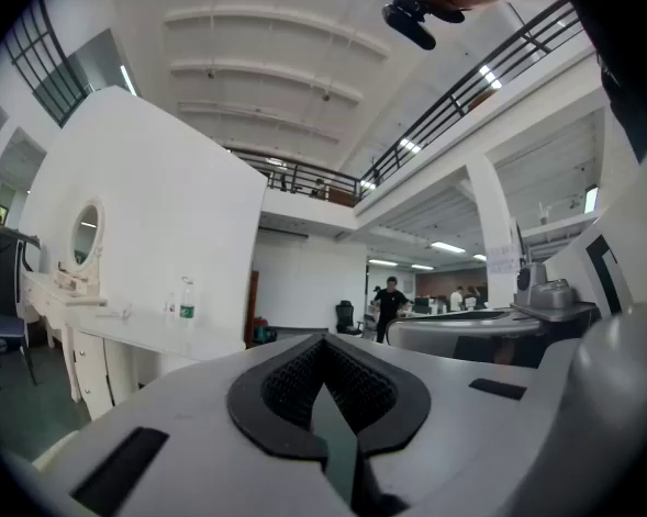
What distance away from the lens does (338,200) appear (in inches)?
134.29

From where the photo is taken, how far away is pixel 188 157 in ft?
3.58

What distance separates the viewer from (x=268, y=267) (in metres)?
3.73

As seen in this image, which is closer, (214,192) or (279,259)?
(214,192)

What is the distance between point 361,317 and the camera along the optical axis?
432.3cm

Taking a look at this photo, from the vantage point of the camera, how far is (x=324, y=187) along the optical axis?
3.46 meters

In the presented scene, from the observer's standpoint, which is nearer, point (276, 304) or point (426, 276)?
point (276, 304)

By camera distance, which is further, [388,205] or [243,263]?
[388,205]

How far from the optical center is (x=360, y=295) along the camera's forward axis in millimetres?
4405

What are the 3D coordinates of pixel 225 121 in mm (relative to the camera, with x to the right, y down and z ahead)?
(-3122, -4406, 3901)

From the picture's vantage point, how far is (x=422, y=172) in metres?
1.72

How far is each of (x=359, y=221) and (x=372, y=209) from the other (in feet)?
1.42

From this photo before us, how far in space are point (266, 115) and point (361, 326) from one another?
21.593ft

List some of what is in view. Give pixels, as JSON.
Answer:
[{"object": "dressing table", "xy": [85, 314]}]

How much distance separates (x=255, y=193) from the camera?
126.7 centimetres

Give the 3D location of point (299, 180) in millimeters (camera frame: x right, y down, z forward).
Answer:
(-535, -1747, 3479)

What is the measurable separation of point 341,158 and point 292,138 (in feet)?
5.97

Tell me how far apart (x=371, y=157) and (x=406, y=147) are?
322.6 centimetres
